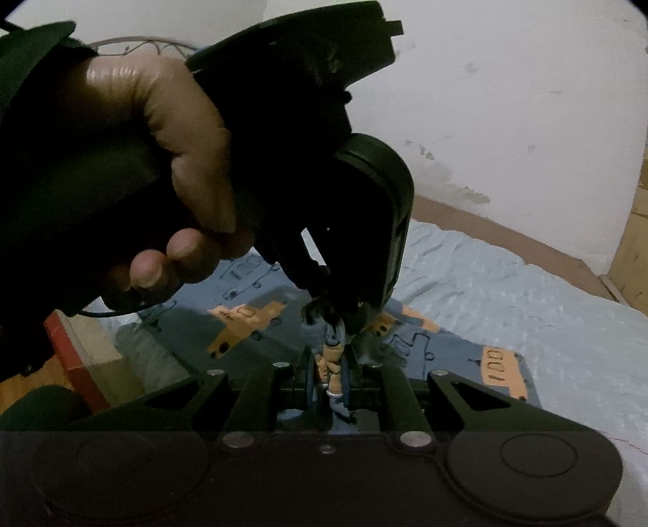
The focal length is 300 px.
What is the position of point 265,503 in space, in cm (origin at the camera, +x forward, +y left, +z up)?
(3.7, 1.0, -3.6)

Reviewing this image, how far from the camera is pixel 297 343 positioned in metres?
0.233

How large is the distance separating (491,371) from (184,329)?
0.255 m

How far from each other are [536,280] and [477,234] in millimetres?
544

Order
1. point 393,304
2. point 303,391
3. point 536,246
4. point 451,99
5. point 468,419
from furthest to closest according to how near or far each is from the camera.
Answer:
1. point 451,99
2. point 536,246
3. point 393,304
4. point 303,391
5. point 468,419

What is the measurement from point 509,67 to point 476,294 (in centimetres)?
131.2

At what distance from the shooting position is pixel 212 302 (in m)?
0.256

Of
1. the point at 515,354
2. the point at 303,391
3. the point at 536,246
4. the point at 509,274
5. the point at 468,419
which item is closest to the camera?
the point at 468,419

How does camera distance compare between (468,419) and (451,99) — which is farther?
(451,99)

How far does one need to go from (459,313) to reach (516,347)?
8.3 centimetres

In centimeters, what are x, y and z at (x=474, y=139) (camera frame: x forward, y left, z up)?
(118.5, -68.1, 64.7)

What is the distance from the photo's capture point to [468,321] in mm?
324

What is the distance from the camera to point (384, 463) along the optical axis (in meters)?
0.047

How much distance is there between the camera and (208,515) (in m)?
0.033

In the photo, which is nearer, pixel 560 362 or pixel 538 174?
pixel 560 362

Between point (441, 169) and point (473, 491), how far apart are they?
58.82 inches

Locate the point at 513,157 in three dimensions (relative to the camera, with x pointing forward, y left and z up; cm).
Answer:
(111.9, -84.9, 55.5)

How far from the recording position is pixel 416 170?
1.386 meters

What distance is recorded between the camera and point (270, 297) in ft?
0.922

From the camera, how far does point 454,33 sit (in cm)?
101.3

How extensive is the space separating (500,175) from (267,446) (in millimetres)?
1481

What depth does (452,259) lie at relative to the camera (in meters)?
0.494

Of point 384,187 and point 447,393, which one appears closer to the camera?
point 447,393
